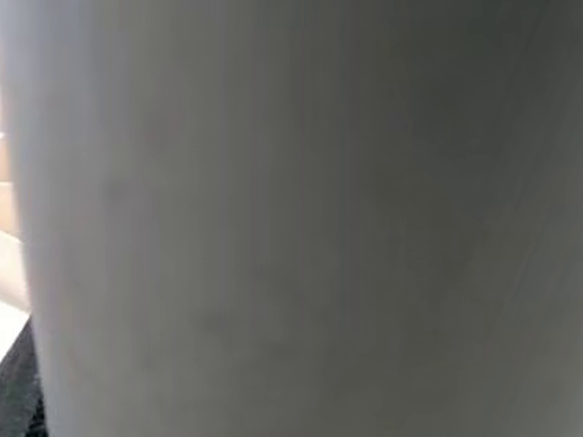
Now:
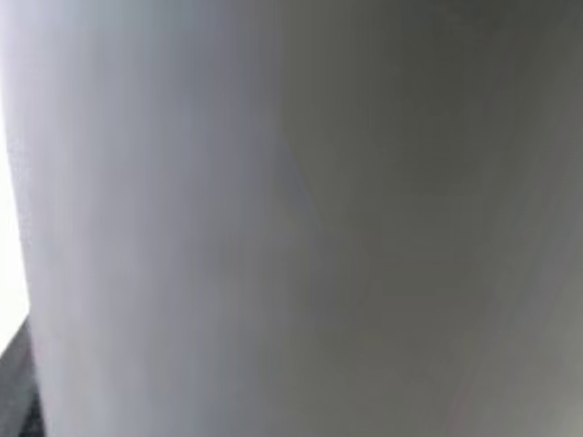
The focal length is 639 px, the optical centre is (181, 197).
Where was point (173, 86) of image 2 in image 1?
[151, 267]
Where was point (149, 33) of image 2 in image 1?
[127, 225]
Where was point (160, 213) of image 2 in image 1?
[142, 369]
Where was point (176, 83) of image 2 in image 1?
[154, 265]
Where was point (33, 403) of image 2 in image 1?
on the gripper
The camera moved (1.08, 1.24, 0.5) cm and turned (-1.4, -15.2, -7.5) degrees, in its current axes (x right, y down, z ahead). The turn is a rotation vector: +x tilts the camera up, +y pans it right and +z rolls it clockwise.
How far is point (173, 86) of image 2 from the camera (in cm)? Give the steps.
Match in image 1: (151, 267)
Lens distortion: small
Corrected for the turn = (151, 267) rotated by (1.4, 15.2, 7.5) degrees = (314, 259)
Shift in y = 259 - 86 = 173 px
Pixels from centre = 259 - 197 = 62 px
Depth = (focal length * move down - pixels from centre * move ahead) / shift = (639 * 1.24 - 62 * 0.5) / 173 = (792.36 - 31) / 173 = 761.36 / 173 = 4.4 cm
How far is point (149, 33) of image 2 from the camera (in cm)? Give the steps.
Match in image 1: (127, 225)
Lens distortion: small
Corrected for the turn = (127, 225) rotated by (1.4, 15.2, 7.5) degrees = (295, 213)
Shift in y = 213 - 33 = 180 px
Pixels from centre = 213 - 197 = 16 px
Depth = (focal length * move down - pixels from centre * move ahead) / shift = (639 * 1.24 - 16 * 0.5) / 180 = (792.36 - 8) / 180 = 784.36 / 180 = 4.4 cm
